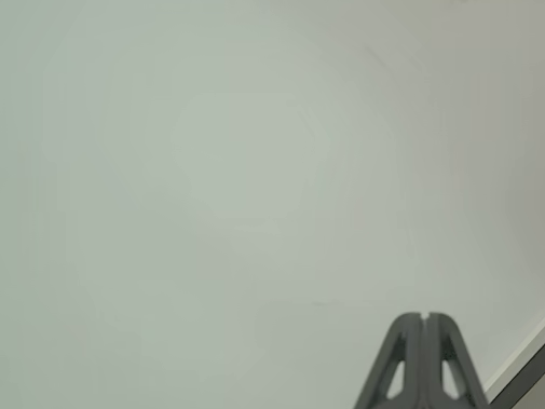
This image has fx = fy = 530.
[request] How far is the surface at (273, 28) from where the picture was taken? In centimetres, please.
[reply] I'd estimate 63.5 cm.
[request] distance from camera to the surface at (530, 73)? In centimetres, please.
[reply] I'd say 59.6 cm.
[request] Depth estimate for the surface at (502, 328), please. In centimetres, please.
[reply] The surface at (502, 328) sits about 72.5 cm away.
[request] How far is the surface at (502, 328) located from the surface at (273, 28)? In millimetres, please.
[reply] I'd say 502 mm.
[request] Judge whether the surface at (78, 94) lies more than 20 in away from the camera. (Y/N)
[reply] Y
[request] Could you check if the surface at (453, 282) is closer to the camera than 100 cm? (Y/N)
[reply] Y
